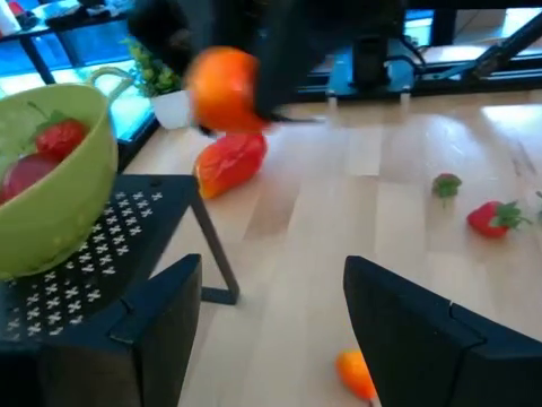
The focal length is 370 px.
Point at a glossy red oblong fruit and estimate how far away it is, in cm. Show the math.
Position in the image: (35, 165)
Opposite edges: (1, 190), (47, 156)
Size in the image = sqrt((47 - 1)^2 + (190 - 156)^2) = 57 px
Actual size: about 3.2 cm
Distance = focal length * actual size / size in the image = 370 * 3.2 / 57 = 20.8 cm
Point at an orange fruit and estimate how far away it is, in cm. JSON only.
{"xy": [220, 74], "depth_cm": 12.8}
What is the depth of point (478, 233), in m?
0.352
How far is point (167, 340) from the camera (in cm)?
7.3
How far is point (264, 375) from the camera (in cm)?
29.8
